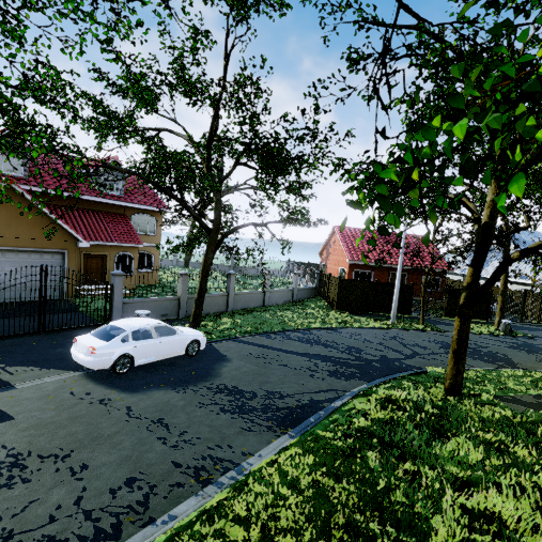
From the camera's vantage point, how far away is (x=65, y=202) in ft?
77.7

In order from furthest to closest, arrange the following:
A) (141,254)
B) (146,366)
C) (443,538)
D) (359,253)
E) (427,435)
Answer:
(359,253) → (141,254) → (146,366) → (427,435) → (443,538)

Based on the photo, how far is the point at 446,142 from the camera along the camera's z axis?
2099 mm

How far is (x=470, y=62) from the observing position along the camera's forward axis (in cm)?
789

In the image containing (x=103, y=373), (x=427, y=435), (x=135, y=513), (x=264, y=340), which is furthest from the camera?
(x=264, y=340)

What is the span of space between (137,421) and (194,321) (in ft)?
27.9

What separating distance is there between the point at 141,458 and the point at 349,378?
753cm

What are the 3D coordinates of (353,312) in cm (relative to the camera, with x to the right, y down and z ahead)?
(631, 320, 2557)

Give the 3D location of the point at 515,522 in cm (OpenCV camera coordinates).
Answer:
(430, 441, 565)

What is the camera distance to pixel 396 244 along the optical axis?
10.6 ft

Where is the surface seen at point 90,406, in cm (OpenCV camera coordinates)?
(-455, 346, 894)

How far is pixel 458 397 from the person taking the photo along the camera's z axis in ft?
36.0

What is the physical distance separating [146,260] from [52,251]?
10798 mm

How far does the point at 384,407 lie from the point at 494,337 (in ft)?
53.8

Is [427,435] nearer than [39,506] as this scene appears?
No

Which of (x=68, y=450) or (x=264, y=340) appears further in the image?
(x=264, y=340)

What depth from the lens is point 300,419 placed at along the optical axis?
907 cm

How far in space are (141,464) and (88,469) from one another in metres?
0.92

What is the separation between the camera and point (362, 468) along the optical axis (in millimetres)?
6952

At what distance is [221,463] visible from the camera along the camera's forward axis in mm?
7040

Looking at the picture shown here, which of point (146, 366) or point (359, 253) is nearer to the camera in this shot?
point (146, 366)

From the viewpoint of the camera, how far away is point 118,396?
962 centimetres

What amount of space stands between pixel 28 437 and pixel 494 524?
360 inches
